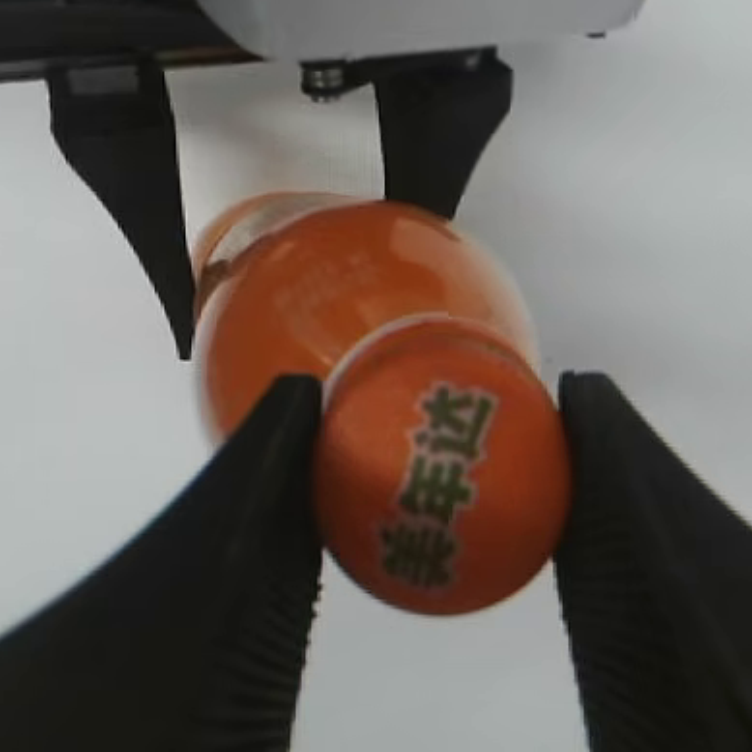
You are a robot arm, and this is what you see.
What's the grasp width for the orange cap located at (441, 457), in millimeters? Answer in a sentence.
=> To grasp the orange cap located at (441, 457), the gripper must open about 27 millimeters.
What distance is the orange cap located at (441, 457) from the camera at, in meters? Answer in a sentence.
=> The depth of the orange cap located at (441, 457) is 0.094 meters.
